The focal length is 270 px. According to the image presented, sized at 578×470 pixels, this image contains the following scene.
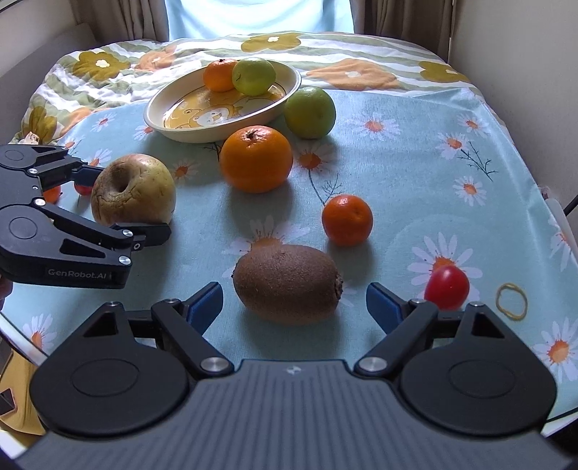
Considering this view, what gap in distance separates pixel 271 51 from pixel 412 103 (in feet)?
2.687

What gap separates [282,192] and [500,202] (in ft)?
0.716

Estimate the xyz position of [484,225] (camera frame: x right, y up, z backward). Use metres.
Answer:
(0.172, -0.003, -0.197)

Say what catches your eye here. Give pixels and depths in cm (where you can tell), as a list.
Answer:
- mandarin [347, 219]: 17.9 cm
- cherry tomato [447, 287]: 14.8 cm
- kiwi [287, 283]: 12.9 cm
- rubber band [511, 300]
- tabletop [415, 174]: 23.6 cm

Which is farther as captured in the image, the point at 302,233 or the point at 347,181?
the point at 347,181

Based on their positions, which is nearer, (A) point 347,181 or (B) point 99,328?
(B) point 99,328

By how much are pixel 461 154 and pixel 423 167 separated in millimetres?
66

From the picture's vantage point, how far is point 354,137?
0.272 metres

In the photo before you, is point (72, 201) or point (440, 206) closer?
point (440, 206)

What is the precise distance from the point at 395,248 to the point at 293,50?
988 mm

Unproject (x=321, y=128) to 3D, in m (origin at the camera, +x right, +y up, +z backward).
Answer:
(0.028, 0.090, -0.250)

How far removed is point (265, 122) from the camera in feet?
0.875

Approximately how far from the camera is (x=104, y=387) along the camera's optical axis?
40 mm

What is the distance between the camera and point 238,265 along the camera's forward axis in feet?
0.470

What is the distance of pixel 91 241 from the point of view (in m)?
0.124

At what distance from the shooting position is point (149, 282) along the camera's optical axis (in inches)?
7.26

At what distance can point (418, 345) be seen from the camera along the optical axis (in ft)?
0.224

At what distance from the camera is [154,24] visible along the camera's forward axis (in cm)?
117.2
